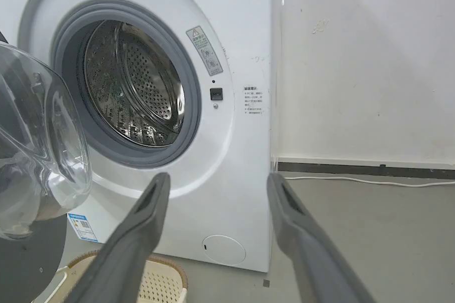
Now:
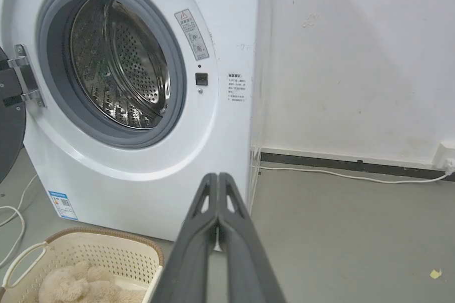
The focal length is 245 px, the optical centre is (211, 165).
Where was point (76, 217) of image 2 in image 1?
[95, 238]
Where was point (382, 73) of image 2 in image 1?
[399, 73]
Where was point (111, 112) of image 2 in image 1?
[125, 131]
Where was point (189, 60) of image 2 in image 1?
[203, 76]
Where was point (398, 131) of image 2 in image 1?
[421, 132]
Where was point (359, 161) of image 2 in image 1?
[382, 165]
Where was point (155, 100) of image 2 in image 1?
[168, 117]
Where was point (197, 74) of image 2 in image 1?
[211, 89]
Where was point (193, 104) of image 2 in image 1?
[209, 119]
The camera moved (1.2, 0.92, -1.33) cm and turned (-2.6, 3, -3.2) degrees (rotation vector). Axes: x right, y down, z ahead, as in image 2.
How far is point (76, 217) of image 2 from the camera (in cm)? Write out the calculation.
Same point in image 1: (95, 238)
Lens distortion: small
Without the rotation = (95, 238) rotated by (2.6, -3, 3.2) degrees = (77, 221)
Disparity in y = 221 − 217 = 4 px, too small to triangulate
Depth by eye ≈ 76.3 cm
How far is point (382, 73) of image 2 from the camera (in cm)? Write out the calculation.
Same point in image 1: (399, 73)
Lens distortion: too large to triangulate
Depth by eye ≈ 79.6 cm
